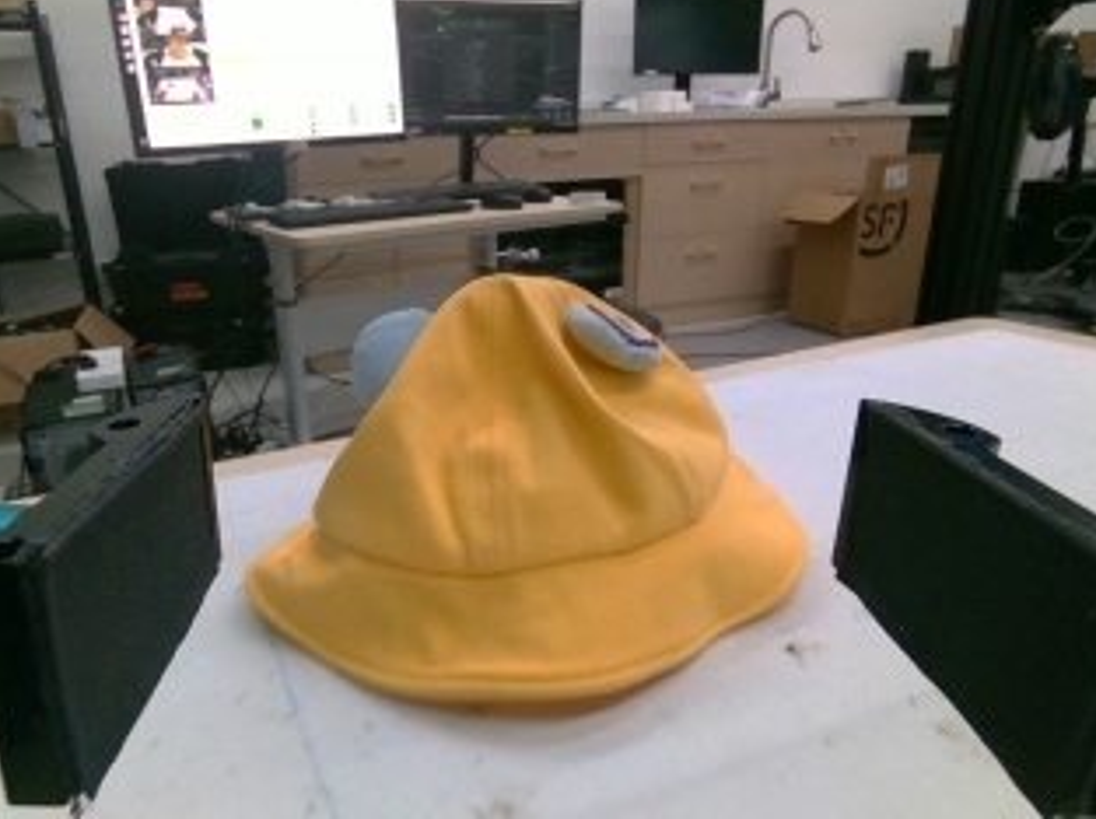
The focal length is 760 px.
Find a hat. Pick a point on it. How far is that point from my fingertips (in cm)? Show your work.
Where the fingertips would meet: at (516, 449), depth ≈ 11.4 cm
Hat: at (533, 484), depth ≈ 26.6 cm
Forward = object depth - fingertip depth = 26.6 - 11.4 = 15.2 cm
Right of the fingertips ≈ 1.9 cm
Down from the fingertips ≈ 2.3 cm
Distance = √(forward² + right² + down²) = √(15.2² + 1.9² + 2.3²) = 15.5 cm
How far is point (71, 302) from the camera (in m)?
2.871
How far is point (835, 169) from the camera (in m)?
3.116
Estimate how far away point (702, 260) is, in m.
3.064
